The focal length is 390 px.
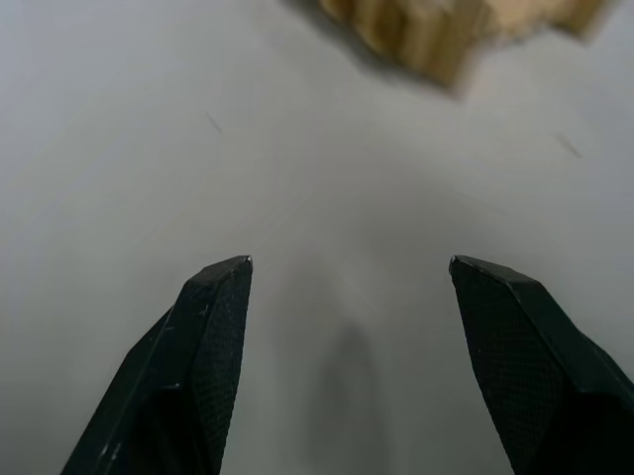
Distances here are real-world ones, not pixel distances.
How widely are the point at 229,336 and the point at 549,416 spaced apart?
0.188 feet

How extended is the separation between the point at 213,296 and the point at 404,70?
0.626 ft

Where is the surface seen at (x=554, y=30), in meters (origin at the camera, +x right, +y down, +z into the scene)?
(0.156, -0.142, 0.255)

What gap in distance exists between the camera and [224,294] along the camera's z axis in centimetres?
7.7

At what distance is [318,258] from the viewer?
0.137 metres

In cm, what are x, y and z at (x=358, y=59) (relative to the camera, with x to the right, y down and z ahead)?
(2.2, -10.3, 21.7)

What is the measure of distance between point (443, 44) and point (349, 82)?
5.3 cm

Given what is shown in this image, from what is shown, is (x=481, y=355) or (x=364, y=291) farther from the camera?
(x=364, y=291)

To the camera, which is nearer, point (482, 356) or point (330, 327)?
point (482, 356)

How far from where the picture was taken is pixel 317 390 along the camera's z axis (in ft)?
0.368

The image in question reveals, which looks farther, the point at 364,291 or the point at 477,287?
the point at 364,291

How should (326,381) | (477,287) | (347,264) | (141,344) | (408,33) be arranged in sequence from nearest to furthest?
(141,344)
(477,287)
(326,381)
(347,264)
(408,33)

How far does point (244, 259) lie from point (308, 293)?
0.037m

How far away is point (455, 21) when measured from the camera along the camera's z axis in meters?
0.191

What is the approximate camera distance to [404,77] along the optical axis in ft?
0.694

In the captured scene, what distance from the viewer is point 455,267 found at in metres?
0.102

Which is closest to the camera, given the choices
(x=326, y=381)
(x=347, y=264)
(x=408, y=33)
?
(x=326, y=381)

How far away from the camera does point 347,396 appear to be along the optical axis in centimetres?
11.2

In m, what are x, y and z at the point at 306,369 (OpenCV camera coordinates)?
(-0.003, 0.037, 0.115)

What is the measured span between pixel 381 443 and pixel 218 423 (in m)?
0.054

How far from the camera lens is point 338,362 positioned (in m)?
0.118

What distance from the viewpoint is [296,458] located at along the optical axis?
0.329 feet

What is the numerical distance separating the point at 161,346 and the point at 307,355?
60 millimetres
